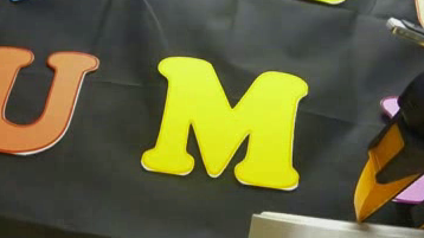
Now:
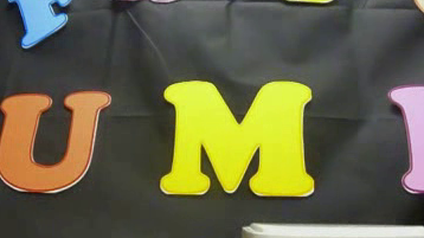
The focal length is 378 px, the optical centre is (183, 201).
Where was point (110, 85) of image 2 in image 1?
[101, 50]
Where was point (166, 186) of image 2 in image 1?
[147, 162]
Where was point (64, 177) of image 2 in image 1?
[37, 139]
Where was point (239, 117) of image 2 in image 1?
[233, 102]
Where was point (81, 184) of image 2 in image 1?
[54, 149]
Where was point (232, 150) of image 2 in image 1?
[221, 134]
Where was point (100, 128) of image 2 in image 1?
[83, 92]
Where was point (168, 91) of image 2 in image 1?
[163, 65]
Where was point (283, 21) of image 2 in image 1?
[289, 14]
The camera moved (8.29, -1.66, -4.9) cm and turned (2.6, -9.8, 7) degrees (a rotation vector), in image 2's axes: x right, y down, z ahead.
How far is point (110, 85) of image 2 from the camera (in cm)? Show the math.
In image 1: (101, 50)
Lens distortion: too large to triangulate
Estimated depth ≈ 85.4 cm
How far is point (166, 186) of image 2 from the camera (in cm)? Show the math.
In image 1: (147, 162)
Lens distortion: too large to triangulate
Estimated depth ≈ 80.0 cm
